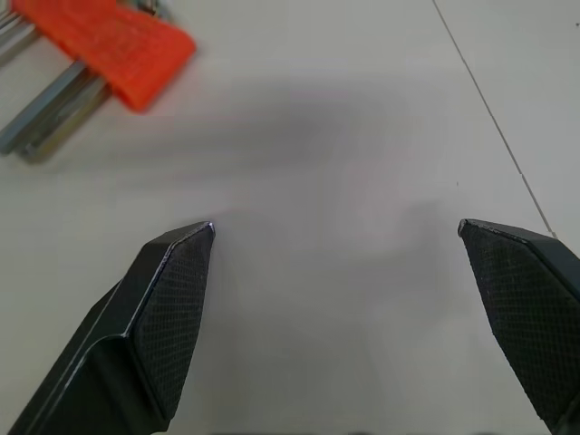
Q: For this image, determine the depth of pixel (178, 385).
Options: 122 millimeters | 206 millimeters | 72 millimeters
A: 72 millimeters
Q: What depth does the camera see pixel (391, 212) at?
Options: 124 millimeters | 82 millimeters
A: 124 millimeters
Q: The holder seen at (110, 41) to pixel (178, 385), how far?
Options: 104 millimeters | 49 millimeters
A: 104 millimeters
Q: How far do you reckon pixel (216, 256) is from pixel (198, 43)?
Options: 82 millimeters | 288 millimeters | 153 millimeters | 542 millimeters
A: 82 millimeters
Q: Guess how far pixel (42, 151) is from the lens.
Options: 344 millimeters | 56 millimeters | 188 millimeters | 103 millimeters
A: 103 millimeters
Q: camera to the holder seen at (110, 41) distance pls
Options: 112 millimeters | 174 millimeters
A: 112 millimeters
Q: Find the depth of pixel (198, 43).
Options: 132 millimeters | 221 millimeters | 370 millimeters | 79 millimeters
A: 132 millimeters
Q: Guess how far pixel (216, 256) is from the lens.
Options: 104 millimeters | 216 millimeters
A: 104 millimeters
